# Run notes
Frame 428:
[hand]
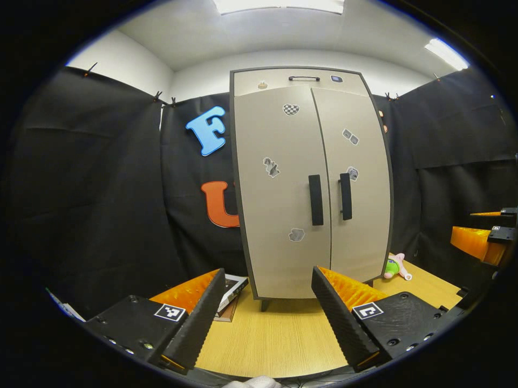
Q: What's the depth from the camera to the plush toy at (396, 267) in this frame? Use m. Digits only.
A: 0.55
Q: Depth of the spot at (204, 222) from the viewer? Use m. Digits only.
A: 0.98
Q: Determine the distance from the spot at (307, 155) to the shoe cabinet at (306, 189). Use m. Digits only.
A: 0.10
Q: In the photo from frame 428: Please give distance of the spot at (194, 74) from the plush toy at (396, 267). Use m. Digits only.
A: 1.93
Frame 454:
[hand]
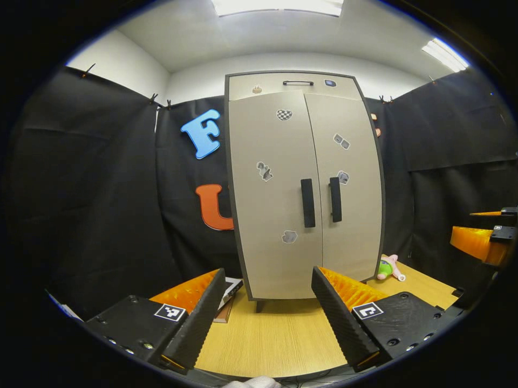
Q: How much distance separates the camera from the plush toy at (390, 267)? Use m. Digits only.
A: 0.57
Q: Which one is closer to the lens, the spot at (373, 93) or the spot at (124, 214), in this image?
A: spot at (124, 214)
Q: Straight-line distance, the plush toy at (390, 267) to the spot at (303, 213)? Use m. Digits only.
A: 0.62
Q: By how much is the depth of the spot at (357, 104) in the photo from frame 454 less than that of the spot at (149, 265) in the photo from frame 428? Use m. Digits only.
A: 0.30
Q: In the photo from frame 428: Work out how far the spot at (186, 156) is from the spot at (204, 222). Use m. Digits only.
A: 0.46
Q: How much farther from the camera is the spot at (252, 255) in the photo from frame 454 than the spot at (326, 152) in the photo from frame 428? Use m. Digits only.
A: 0.07
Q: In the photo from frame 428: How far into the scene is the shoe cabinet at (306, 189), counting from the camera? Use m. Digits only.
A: 0.44
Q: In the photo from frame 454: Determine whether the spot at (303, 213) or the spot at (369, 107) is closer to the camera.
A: spot at (303, 213)
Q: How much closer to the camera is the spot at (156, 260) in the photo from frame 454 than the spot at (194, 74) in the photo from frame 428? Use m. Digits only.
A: 0.16
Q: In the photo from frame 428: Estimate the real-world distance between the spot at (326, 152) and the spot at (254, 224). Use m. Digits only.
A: 0.30
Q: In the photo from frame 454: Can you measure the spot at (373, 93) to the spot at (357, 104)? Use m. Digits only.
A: 1.05
